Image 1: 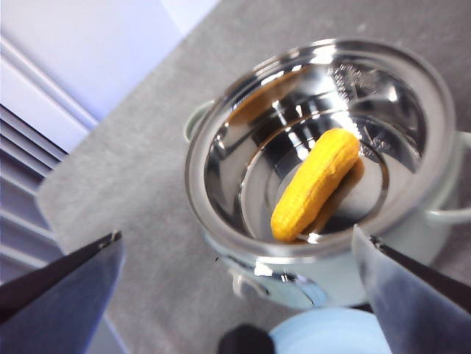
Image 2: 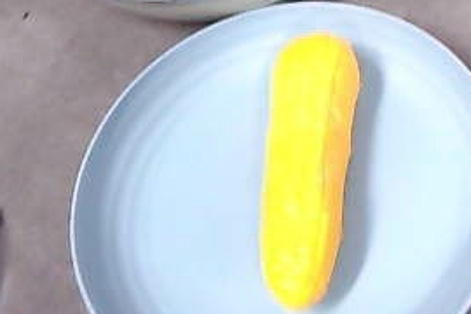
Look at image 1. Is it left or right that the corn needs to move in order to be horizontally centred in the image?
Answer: Left.
